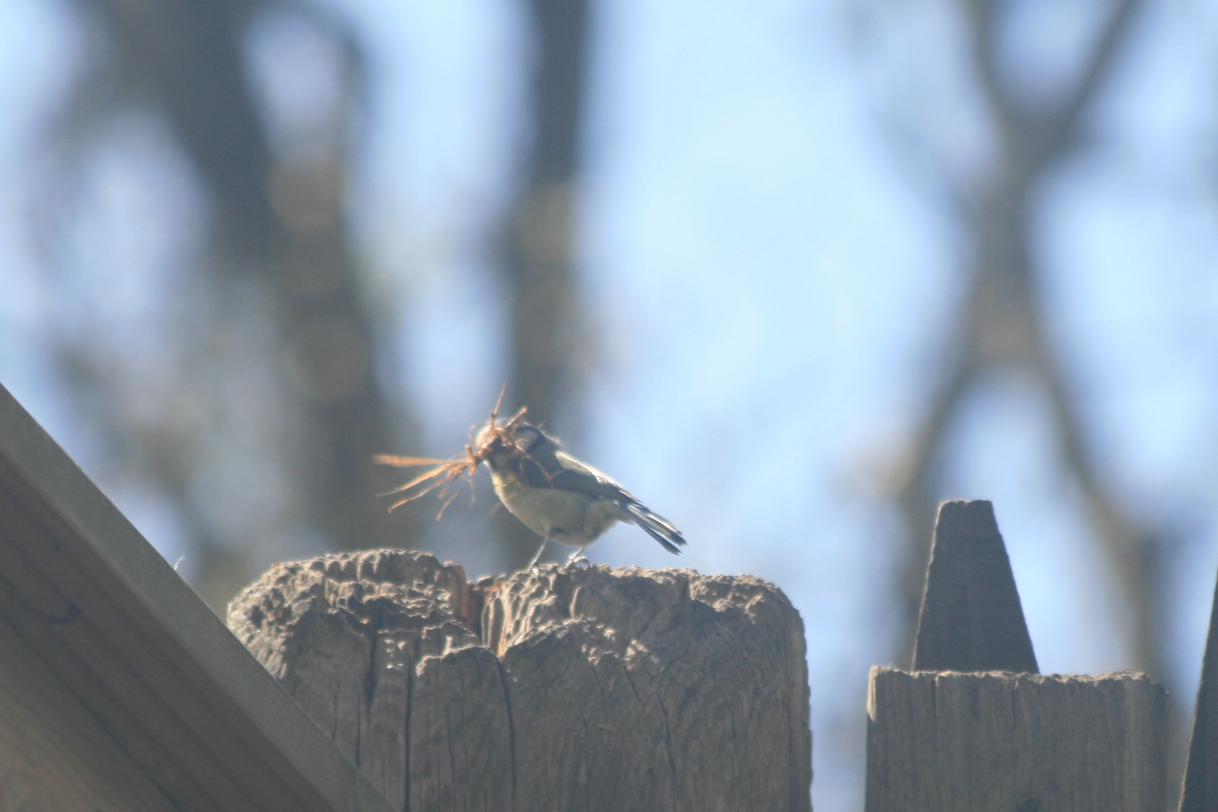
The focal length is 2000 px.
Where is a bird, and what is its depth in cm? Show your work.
Pixel: (561, 490)
Edge pixels: (474, 440), (676, 554)
Apparent size = sqrt((676 - 474)^2 + (554 - 440)^2) = 232 px
True size ≈ 12.4 cm
Depth = focal length * true size / apparent size = 2000 * 12.4 / 232 = 106.9 cm
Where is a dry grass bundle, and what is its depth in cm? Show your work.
Pixel: (456, 464)
Edge pixels: (389, 506), (526, 409)
Apparent size = sqrt((526 - 389)^2 + (506 - 409)^2) = 168 px
True size ≈ 7.7 cm
Depth = focal length * true size / apparent size = 2000 * 7.7 / 168 = 91.7 cm
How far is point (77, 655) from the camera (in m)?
0.548
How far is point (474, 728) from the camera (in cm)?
62.5
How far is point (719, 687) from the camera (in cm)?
62.7
